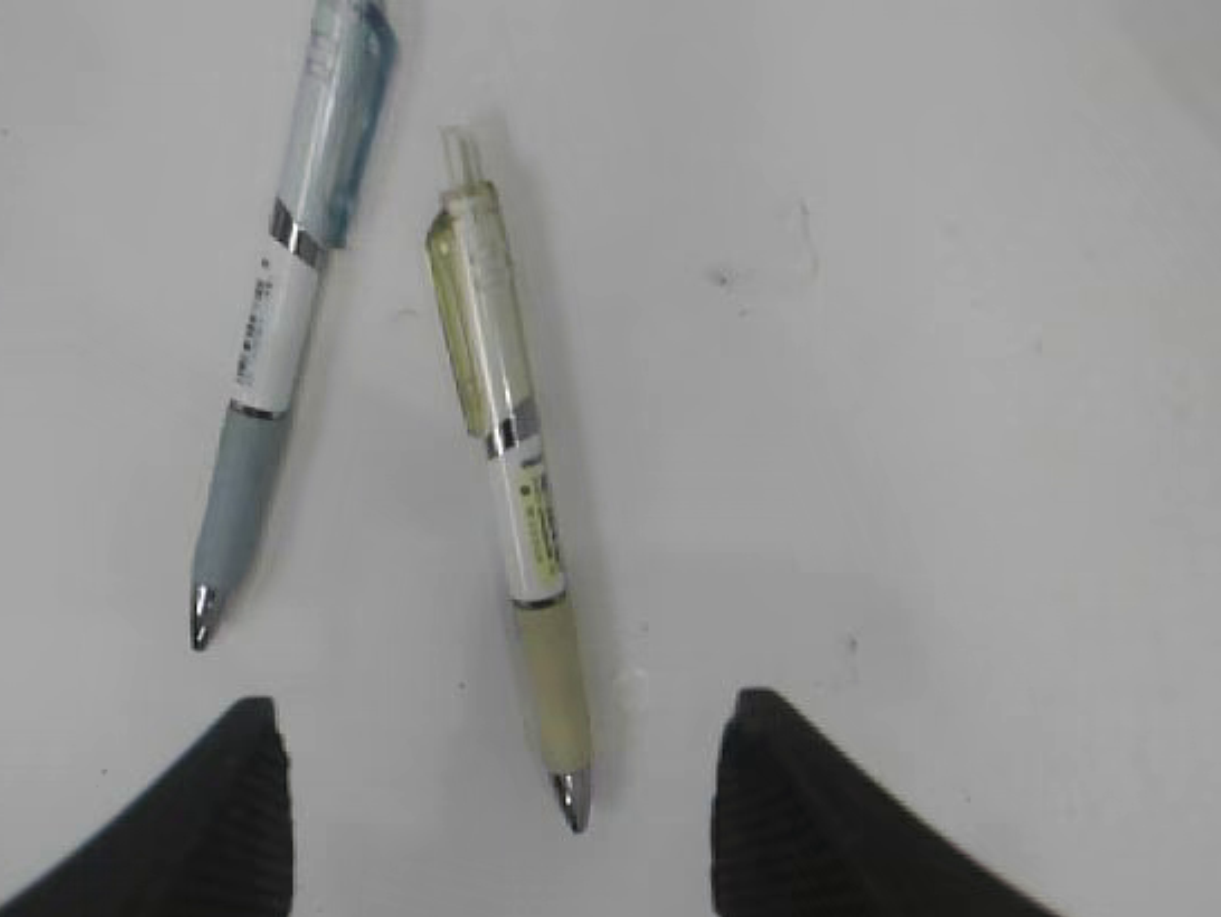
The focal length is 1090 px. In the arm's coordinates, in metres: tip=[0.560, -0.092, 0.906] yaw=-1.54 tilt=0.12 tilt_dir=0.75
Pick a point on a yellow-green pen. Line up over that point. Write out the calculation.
Yellow-green pen: at (508, 475)
Going straight down, the gripper lands at: (530, 445)
Offset right in the image ~ -0.005 m
Offset up in the image ~ -0.006 m
Image right, in the arm's axes = (cos(yaw), sin(yaw)) = (cos(-1.54), sin(-1.54)) = (0.031, -1.000)
Image up, in the arm's axes = (-sin(yaw), cos(yaw)) = (1.000, 0.031)
Move = offset right * image right + offset up * image up = -0.005 * (0.031, -1.000) + (-0.006) * (1.000, 0.031) = (-0.006, 0.005) m
Target = tip + move = (0.560, -0.092) + (-0.006, 0.005) = (0.554, -0.087) m
Length of the move = sqrt((-0.006)**2 + 0.005**2) = 0.008 m
Lined up before the move (within 0.02 m)? 0.008 < 0.02, so yes
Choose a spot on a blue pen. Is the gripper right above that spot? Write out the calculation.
Blue pen: at (285, 314)
Going straight down, the gripper lands at: (530, 445)
Offset right in the image ~ -0.049 m
Offset up in the image ~ 0.026 m
Image right, in the arm's axes = (cos(yaw), sin(yaw)) = (cos(-1.54), sin(-1.54)) = (0.031, -1.000)
Image up, in the arm's axes = (-sin(yaw), cos(yaw)) = (1.000, 0.031)
Move = offset right * image right + offset up * image up = -0.049 * (0.031, -1.000) + 0.026 * (1.000, 0.031) = (0.024, 0.050) m
Target = tip + move = (0.560, -0.092) + (0.024, 0.050) = (0.584, -0.042) m
Length of the move = sqrt(0.024**2 + 0.050**2) = 0.055 m
Lined up (within 0.02 m)? 0.055 >= 0.02, so no
